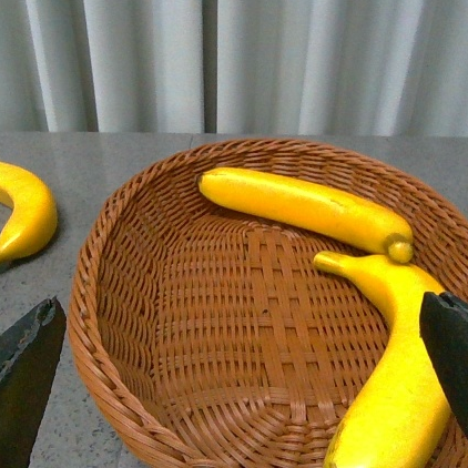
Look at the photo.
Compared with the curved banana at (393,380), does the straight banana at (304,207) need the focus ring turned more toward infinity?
Yes.
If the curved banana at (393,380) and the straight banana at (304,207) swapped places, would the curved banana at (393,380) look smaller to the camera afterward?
Yes.
